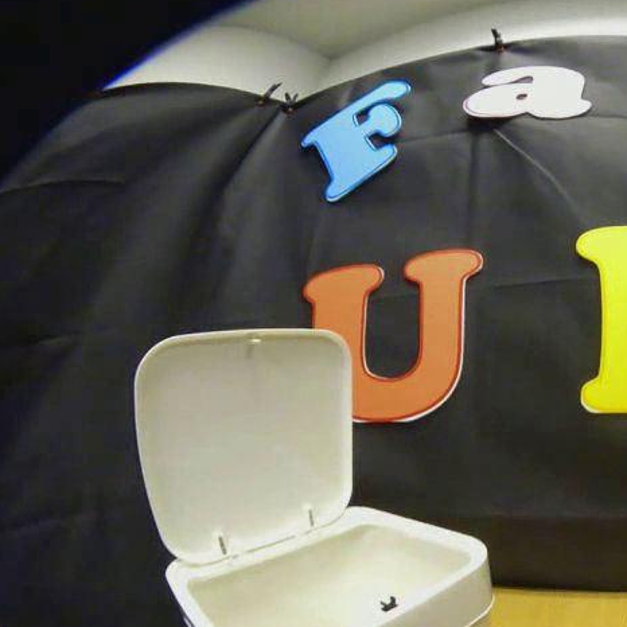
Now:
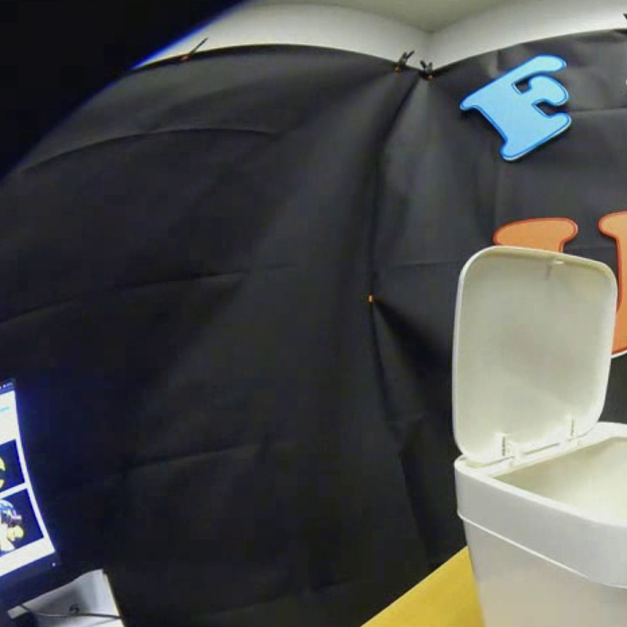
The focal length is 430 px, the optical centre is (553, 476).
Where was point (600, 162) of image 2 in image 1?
[419, 196]
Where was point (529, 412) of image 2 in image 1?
[251, 505]
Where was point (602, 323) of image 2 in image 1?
[334, 397]
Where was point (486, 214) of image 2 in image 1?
[301, 263]
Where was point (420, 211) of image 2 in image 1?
[245, 261]
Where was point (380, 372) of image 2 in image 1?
hidden
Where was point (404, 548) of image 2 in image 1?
hidden
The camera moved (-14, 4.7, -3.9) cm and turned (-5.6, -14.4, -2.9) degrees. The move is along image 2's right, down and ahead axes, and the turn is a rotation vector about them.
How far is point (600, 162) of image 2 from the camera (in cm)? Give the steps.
In image 1: (419, 196)
Lens distortion: too large to triangulate
Estimated depth: about 54.5 cm
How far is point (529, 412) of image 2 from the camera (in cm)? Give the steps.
In image 1: (251, 505)
Lens distortion: too large to triangulate
Estimated depth: about 35.7 cm
